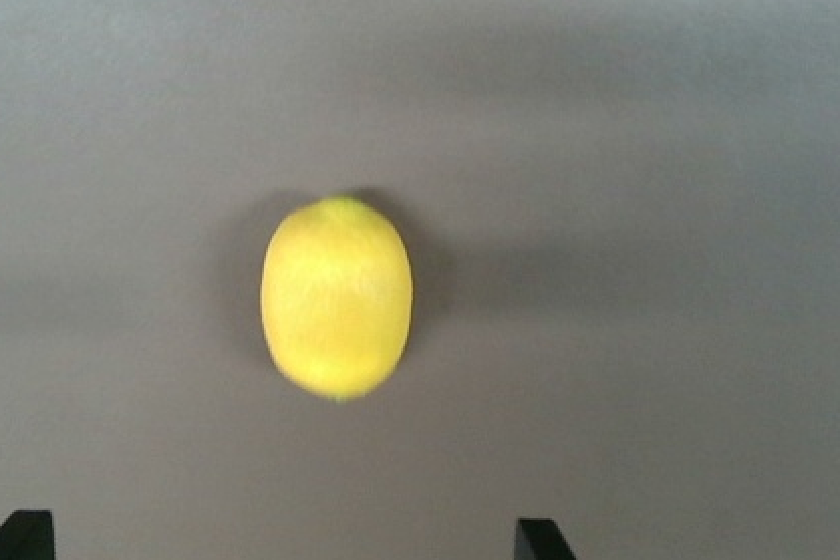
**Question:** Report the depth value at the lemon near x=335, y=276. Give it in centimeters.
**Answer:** 29.4 cm, roughly.

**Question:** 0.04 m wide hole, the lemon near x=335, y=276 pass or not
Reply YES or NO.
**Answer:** NO

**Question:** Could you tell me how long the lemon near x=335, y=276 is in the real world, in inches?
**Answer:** Best guess, 3.2 in.

